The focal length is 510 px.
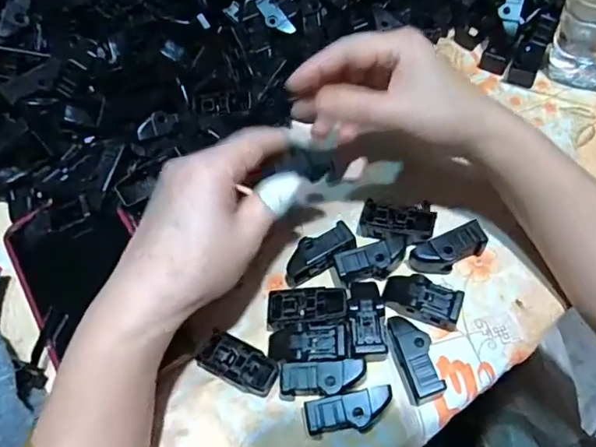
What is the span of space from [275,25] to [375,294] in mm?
242

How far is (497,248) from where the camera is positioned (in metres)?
0.338

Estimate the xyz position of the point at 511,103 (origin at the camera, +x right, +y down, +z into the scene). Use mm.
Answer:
(173, -97, 395)

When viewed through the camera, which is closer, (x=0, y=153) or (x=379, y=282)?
(x=379, y=282)

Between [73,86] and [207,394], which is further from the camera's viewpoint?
[73,86]

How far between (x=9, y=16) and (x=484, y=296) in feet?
1.354

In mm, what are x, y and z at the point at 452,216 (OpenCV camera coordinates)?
(109, -5, 352)

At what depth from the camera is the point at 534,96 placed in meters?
0.396

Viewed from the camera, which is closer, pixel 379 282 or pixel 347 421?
pixel 347 421

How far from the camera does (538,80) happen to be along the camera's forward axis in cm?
40.3

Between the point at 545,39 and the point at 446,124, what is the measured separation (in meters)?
0.181

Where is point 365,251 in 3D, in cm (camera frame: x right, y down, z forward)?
(4.3, 1.8, 32.6)

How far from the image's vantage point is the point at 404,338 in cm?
29.7

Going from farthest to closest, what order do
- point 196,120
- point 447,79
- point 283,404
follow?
point 196,120 → point 283,404 → point 447,79

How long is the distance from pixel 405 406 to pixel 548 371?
0.307 m

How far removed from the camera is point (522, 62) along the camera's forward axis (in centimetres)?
40.0

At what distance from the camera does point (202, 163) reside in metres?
0.264

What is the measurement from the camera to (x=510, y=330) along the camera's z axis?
31.1 cm

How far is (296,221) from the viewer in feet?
1.214

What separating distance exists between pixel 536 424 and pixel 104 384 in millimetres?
485

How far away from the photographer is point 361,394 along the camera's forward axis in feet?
0.940

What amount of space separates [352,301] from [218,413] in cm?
10.0

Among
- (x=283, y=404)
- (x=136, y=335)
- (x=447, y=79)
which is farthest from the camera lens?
(x=283, y=404)
